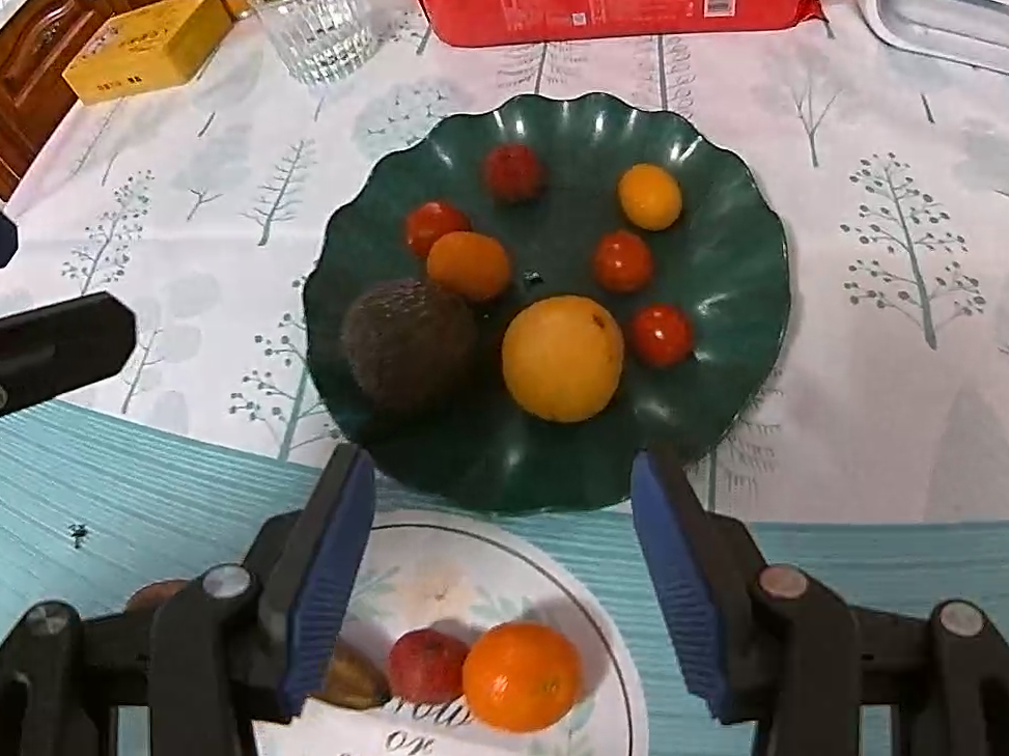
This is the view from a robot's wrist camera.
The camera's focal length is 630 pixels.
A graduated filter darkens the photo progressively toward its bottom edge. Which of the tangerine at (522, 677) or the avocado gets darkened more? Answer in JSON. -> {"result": "the tangerine"}
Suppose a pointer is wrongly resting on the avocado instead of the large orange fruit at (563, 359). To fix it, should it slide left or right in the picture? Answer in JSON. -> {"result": "right"}
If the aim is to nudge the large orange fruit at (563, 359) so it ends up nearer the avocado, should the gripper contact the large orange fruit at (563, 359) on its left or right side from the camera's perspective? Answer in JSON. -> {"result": "right"}
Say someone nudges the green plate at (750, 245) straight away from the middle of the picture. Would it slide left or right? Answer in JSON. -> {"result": "right"}
